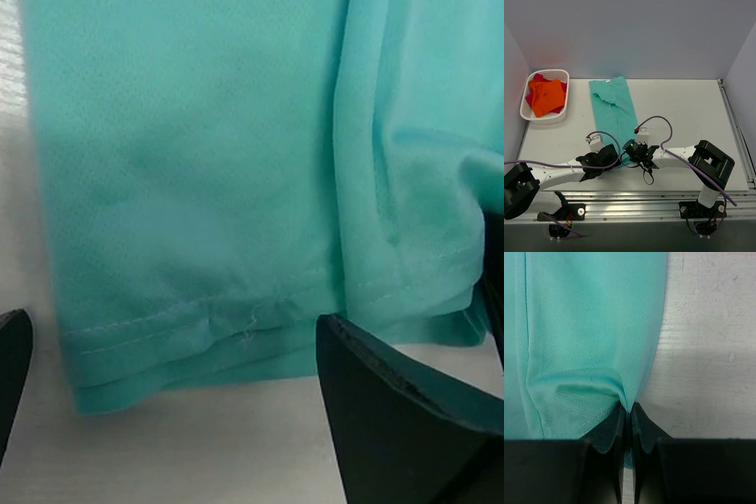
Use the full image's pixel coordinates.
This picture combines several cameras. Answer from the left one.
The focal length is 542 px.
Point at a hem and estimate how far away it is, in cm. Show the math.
Position in the image: (152, 353)
Endpoints: (68, 377), (471, 297)
Size in the image = √((471 - 68)² + (377 - 297)²) = 411 px
True size ≈ 13.4 cm
Distance = focal length × true size / size in the image = 542 × 13.4 / 411 = 17.7 cm
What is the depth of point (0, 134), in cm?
14.0
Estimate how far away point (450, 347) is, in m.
0.21
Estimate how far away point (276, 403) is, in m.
0.19
